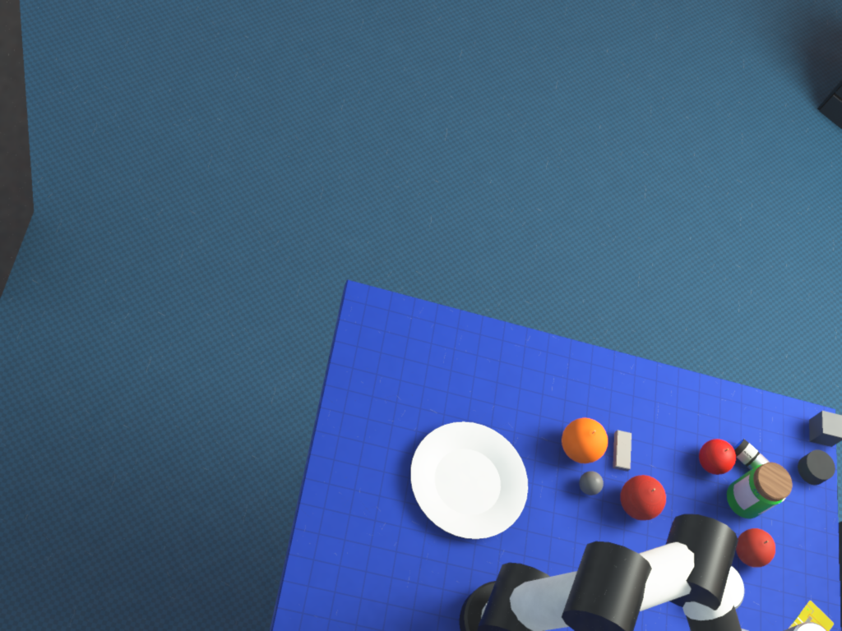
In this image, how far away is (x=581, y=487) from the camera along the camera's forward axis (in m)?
1.915

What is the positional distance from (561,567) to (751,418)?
48.2cm

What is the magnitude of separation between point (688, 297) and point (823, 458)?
104.2 centimetres

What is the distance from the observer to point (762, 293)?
311.5 cm

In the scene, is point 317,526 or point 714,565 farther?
point 317,526

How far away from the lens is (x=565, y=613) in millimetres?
1504

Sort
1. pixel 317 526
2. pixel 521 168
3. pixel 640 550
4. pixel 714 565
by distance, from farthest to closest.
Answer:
pixel 521 168 > pixel 640 550 > pixel 317 526 > pixel 714 565

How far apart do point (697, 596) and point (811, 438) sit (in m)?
0.625

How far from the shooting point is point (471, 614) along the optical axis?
1.757 m

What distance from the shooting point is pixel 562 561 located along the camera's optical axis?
1870 mm

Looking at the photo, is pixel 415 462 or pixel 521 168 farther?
pixel 521 168

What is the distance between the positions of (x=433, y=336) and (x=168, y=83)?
1.307m

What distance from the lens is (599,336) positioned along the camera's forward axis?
292.2 cm

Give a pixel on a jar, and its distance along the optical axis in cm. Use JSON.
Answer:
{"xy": [759, 490], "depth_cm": 190.7}

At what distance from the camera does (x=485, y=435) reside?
192.1cm

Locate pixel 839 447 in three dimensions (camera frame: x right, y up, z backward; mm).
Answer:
(1065, -336, -2955)

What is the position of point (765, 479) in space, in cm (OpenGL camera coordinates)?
(56.6, -27.0, -191.1)

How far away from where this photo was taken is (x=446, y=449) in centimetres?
190.0
